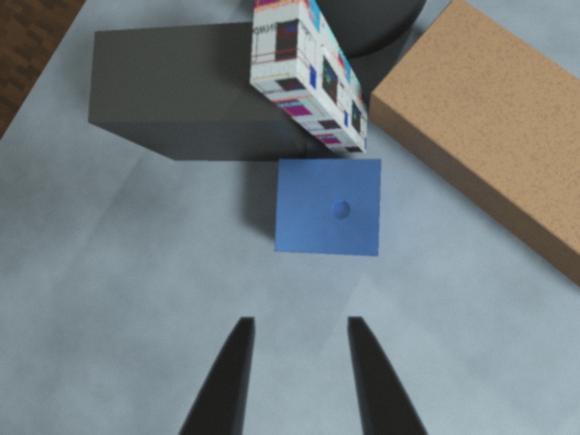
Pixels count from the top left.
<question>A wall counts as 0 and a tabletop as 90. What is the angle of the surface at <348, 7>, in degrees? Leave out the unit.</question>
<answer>1</answer>
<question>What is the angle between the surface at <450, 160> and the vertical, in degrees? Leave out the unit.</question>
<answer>1</answer>
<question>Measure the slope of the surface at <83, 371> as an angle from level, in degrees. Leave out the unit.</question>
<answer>0</answer>
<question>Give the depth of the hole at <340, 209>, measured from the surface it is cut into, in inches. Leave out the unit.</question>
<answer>0.2</answer>
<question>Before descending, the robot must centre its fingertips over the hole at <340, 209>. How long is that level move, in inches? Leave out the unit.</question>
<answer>1.7</answer>
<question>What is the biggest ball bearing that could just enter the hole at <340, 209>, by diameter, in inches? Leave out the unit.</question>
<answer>0.5</answer>
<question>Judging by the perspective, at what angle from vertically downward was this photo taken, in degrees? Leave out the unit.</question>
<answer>11</answer>
